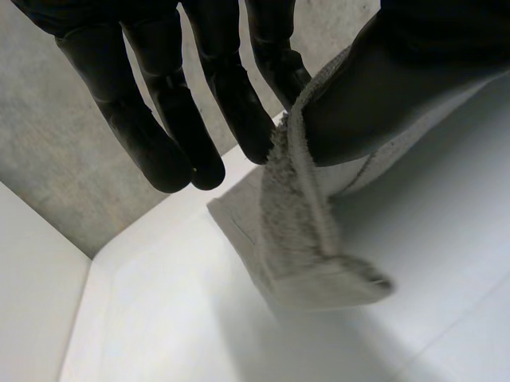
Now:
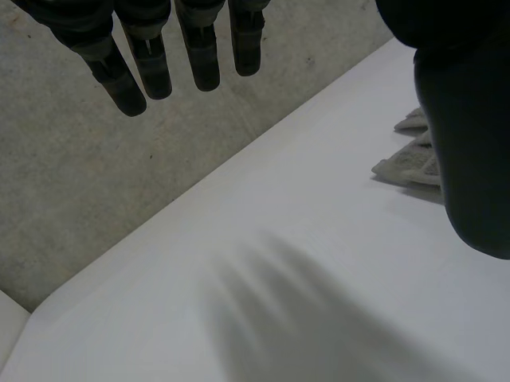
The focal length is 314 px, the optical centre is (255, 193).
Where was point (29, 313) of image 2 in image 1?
[90, 259]
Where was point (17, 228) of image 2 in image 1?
[76, 179]
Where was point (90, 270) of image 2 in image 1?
[144, 221]
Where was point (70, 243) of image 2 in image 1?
[124, 195]
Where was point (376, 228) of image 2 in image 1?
[479, 181]
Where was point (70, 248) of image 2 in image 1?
[124, 200]
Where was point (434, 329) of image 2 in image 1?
out of view
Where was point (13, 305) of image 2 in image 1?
[77, 251]
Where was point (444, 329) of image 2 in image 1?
out of view
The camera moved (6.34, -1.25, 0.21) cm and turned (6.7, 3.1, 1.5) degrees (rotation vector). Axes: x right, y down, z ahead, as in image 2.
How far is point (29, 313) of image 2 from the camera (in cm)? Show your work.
In image 1: (90, 259)
Lens distortion: small
Without the rotation = (90, 259) rotated by (-6.7, -3.1, -1.5) degrees = (64, 306)
Shift in x = 64 - 29 = 35 px
Pixels from centre = 64 - 255 = -191 px
Depth = (focal length * move right - pixels from centre * move ahead) / shift = (314 * 6.34 - (-191) * 0.21) / 35 = (1990.76 - (-40.11)) / 35 = 2030.87 / 35 = 58.0 cm
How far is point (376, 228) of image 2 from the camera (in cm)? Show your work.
In image 1: (479, 181)
Lens distortion: small
Without the rotation = (479, 181) rotated by (-6.7, -3.1, -1.5) degrees = (455, 212)
Shift in x = 455 - 376 = 79 px
Pixels from centre = 455 - 255 = 200 px
Depth = (focal length * move right - pixels from centre * move ahead) / shift = (314 * 6.34 - 200 * 0.21) / 79 = (1990.76 - 42) / 79 = 1948.76 / 79 = 24.7 cm
